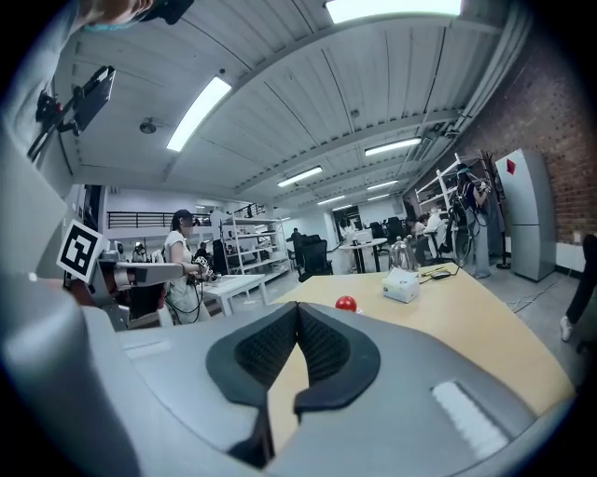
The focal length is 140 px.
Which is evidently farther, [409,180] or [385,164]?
[409,180]

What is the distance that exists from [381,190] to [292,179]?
347.8 cm

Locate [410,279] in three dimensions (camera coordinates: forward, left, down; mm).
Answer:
(447, -433, 180)

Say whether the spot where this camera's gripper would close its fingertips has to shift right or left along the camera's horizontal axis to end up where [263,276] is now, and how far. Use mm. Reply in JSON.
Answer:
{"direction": "left", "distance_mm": 396}

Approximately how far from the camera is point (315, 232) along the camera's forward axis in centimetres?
528.1

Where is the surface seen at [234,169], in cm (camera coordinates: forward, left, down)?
(285.5, 145.8, -146.5)

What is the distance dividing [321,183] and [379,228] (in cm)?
262.5

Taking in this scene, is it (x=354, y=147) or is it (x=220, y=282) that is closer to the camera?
(x=220, y=282)

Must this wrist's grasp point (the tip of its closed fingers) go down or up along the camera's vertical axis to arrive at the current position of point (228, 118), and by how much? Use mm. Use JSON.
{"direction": "up", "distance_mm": 1671}

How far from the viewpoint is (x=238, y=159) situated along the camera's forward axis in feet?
8.392

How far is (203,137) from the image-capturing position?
66.78 inches

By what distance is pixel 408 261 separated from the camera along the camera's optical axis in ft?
1.861

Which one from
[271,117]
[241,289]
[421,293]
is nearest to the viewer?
[421,293]

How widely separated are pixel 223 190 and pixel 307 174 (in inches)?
91.90

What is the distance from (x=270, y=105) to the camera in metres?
1.494

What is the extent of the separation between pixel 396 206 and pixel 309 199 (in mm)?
3331

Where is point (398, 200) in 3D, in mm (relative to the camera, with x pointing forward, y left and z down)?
(4514, -3698, -1226)

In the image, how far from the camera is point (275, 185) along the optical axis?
4.263m

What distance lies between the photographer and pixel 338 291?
74.3 cm

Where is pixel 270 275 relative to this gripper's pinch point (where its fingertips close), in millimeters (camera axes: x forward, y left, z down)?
(3847, 811, 1160)

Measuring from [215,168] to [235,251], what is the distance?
2.137 metres

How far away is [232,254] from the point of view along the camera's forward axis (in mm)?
3279

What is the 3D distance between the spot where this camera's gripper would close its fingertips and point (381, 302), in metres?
0.578

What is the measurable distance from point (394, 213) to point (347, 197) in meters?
1.866

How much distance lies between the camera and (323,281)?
37.87 inches

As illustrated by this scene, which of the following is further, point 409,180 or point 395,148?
point 409,180

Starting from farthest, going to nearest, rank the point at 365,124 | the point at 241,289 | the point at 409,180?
the point at 409,180
the point at 365,124
the point at 241,289
